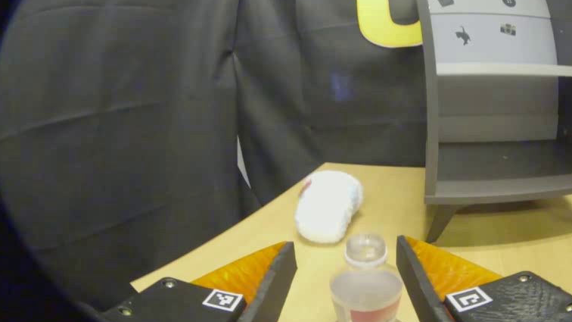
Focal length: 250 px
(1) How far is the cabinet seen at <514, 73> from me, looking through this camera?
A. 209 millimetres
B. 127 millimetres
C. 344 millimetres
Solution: A. 209 millimetres
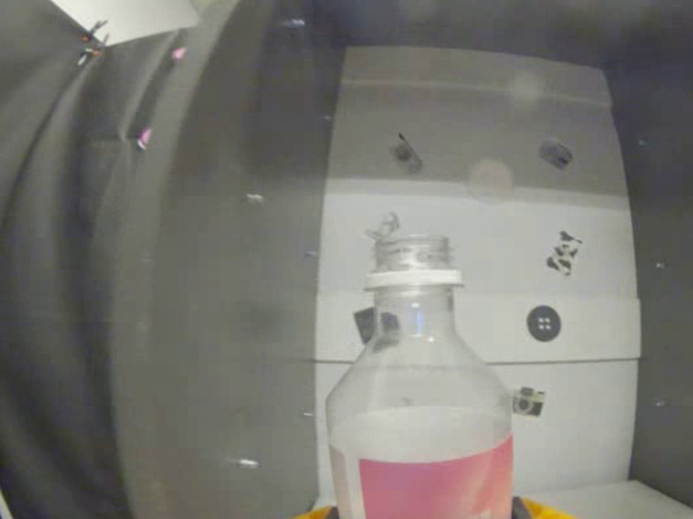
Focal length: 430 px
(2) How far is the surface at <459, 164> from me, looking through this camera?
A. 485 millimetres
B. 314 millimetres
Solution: A. 485 millimetres
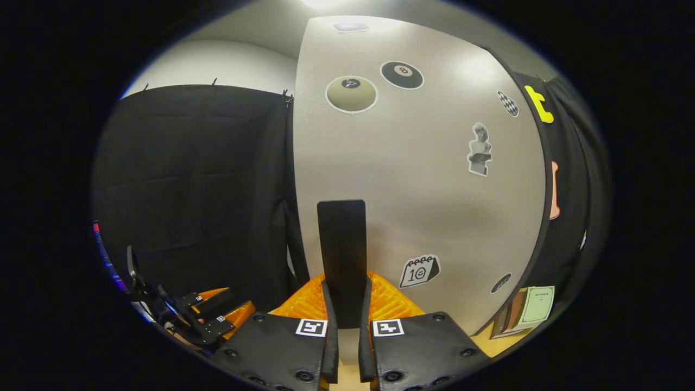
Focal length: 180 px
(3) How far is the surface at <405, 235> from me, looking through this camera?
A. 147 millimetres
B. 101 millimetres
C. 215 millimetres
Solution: A. 147 millimetres
